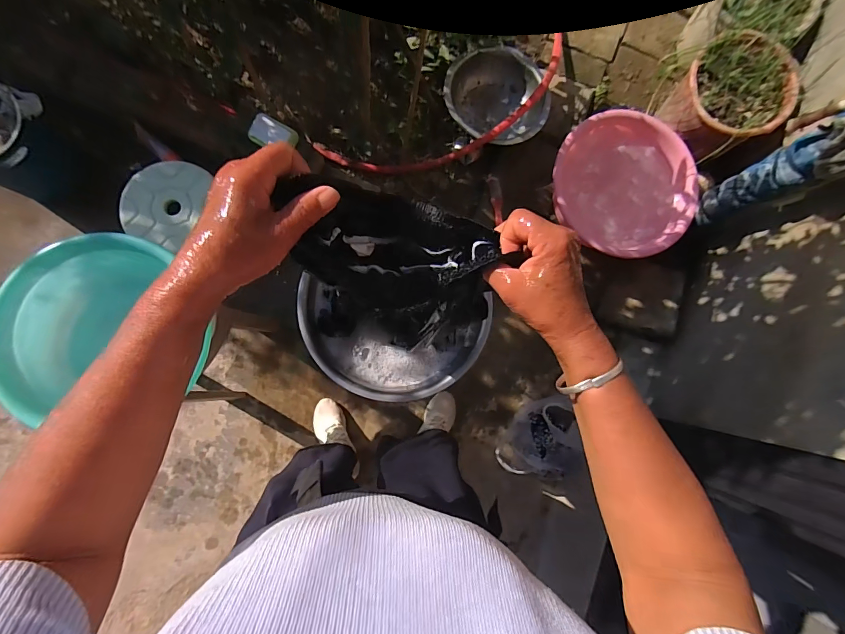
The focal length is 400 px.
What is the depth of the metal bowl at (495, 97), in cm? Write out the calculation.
Opposite edges: (443, 98), (551, 98)
True size ~ 35.5 cm
Size in the image = 551 - 443 = 108 px
Distance from the camera = focal length * true size / size in the image = 400 * 35.5 / 108 = 131.5 cm
